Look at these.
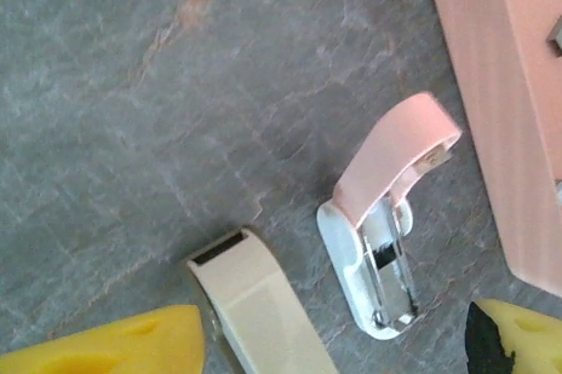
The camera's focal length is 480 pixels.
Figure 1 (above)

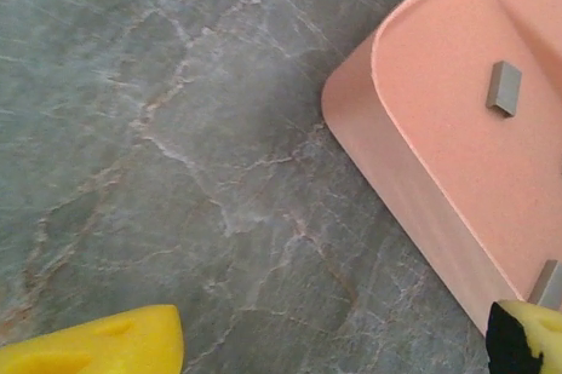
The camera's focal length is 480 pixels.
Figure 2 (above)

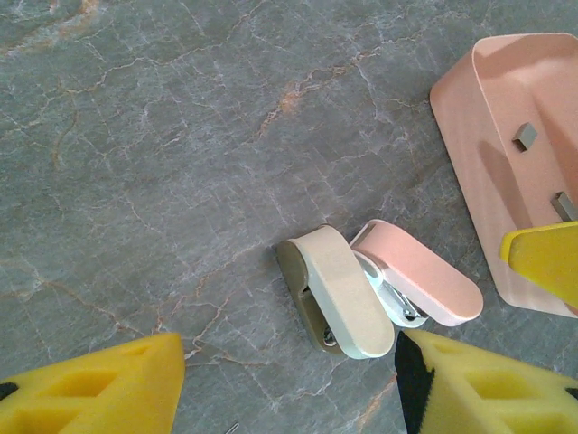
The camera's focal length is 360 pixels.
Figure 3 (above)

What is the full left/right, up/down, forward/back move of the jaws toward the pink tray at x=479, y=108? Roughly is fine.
Right by 114 mm; up by 38 mm; forward by 154 mm
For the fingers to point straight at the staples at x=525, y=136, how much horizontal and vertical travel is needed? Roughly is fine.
Right by 183 mm; up by 9 mm
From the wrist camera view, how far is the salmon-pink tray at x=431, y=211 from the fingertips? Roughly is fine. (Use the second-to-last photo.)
Approx. 66 mm
